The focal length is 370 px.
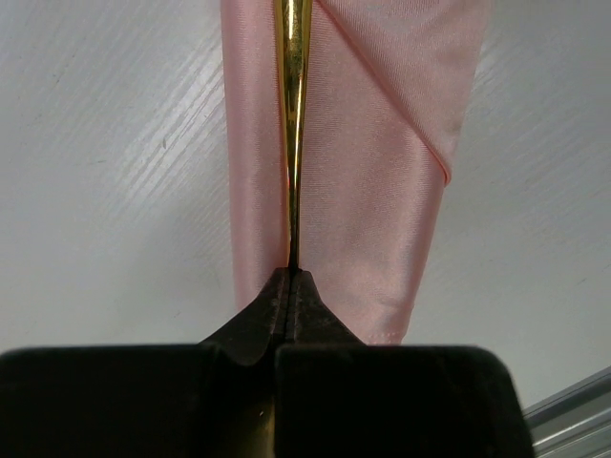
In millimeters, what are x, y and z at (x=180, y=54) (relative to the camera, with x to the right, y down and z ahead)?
(-47, -67, 138)

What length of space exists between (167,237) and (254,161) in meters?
0.06

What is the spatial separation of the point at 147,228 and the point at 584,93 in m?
0.19

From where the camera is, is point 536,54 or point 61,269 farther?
point 61,269

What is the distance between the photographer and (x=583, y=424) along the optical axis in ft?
0.83

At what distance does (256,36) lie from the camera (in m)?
0.13

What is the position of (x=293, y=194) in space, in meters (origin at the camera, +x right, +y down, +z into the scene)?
(-0.006, -0.016, 0.152)

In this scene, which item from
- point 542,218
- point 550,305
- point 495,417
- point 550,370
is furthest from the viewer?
point 550,370

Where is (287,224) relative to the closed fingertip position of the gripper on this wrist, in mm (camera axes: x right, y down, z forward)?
(-3, -20, 10)

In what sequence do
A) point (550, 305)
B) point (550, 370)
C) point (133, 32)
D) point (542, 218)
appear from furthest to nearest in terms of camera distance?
1. point (550, 370)
2. point (550, 305)
3. point (542, 218)
4. point (133, 32)

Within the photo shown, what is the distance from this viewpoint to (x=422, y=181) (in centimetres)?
16.1

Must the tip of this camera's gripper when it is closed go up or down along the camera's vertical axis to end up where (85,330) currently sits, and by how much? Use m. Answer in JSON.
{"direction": "down", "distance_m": 0.038}

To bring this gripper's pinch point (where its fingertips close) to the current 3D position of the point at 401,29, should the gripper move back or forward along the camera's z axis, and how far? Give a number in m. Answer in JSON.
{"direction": "back", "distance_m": 0.018}

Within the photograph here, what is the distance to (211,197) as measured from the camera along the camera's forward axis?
0.17 metres

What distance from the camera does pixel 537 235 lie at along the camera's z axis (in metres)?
0.18

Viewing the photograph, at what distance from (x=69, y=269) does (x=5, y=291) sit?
40 millimetres

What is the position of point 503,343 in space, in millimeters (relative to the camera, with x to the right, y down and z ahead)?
(113, 64, 215)

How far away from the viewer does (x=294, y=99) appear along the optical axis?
138 millimetres

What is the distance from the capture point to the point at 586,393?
0.24 meters

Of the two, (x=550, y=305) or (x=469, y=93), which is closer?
(x=469, y=93)

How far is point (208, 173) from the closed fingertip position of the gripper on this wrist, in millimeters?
58

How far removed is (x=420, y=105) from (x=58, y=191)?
0.523 ft

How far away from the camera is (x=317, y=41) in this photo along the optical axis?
5.29 inches

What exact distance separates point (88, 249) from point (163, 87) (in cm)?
9.0

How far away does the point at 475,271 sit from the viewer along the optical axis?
7.43 inches

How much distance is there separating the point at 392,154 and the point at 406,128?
1.2 centimetres
